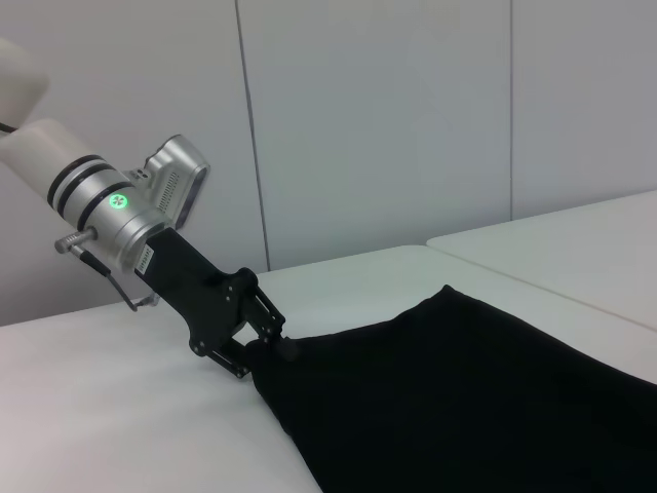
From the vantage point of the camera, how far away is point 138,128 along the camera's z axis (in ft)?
2.578

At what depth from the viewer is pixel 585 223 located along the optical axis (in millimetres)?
898

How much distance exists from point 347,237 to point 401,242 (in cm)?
8.8

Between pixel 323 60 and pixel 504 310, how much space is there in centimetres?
42.7

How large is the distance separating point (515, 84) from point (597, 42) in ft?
0.490

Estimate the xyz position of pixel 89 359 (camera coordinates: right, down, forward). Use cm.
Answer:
(-23.1, 10.5, 59.0)

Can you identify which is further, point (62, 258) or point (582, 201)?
point (582, 201)

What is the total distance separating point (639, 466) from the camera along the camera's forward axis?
353mm

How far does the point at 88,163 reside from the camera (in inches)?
19.64

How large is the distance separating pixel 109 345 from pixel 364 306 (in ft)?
0.852

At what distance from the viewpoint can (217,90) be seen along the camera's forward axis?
804 mm

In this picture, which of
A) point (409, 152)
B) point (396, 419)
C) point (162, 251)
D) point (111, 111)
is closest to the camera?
point (396, 419)

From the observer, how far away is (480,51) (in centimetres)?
90.0

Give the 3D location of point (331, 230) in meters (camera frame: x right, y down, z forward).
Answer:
(-0.006, -0.026, 0.899)

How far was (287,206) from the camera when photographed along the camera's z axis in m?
0.871

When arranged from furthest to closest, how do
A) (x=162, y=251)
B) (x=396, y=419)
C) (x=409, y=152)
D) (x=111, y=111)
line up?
(x=409, y=152)
(x=111, y=111)
(x=162, y=251)
(x=396, y=419)

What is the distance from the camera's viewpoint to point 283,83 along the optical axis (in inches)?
32.57

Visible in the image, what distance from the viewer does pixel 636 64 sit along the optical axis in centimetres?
98.2

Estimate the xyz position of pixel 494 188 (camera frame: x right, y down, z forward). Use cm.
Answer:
(24.6, -9.2, 96.3)

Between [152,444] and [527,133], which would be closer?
[152,444]

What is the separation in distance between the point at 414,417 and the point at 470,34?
2.101ft

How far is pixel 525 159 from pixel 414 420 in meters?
0.648

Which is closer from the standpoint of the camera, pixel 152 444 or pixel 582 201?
pixel 152 444
